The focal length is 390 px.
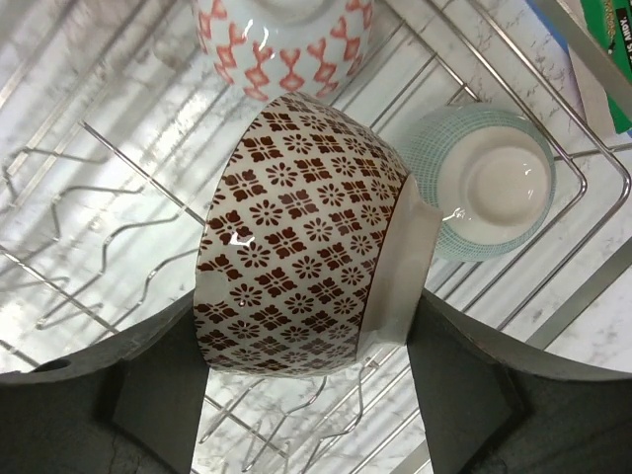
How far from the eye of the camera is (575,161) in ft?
1.00

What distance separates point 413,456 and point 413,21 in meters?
0.29

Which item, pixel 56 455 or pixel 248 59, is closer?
pixel 56 455

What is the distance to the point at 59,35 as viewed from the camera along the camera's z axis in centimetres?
26.8

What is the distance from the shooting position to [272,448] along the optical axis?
0.34 meters

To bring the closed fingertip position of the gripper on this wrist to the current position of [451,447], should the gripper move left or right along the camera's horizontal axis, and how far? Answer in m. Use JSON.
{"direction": "right", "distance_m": 0.036}

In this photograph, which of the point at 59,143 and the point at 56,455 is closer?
the point at 56,455

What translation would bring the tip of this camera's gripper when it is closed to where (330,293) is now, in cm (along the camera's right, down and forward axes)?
(0.6, -0.5, -3.9)

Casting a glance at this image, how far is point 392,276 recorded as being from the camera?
0.12m

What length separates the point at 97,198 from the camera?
292 millimetres

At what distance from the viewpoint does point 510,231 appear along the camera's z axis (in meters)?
0.23

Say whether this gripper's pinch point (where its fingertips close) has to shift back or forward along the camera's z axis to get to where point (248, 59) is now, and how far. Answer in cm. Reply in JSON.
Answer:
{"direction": "forward", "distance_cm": 6.8}

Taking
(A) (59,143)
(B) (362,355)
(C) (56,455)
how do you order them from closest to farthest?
(C) (56,455) → (B) (362,355) → (A) (59,143)

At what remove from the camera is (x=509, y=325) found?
0.33 meters

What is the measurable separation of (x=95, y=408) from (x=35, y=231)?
293mm

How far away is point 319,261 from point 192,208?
214 mm

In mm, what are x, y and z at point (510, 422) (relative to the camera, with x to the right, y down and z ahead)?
(35, 33, 67)

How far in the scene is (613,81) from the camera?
7.32 inches

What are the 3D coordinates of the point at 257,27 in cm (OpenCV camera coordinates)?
(-3.0, -11.2, 20.3)

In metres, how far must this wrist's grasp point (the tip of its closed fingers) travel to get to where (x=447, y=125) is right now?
0.15

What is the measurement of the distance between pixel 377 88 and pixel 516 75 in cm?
10.7

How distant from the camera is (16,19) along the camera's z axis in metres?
0.27

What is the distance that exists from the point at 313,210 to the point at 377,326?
4.4 centimetres

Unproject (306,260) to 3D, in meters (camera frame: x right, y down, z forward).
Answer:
(-0.002, 0.006, 0.107)

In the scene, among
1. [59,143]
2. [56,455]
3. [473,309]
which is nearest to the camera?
[56,455]

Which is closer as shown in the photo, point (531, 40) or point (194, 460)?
point (531, 40)

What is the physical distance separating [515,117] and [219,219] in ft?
0.70
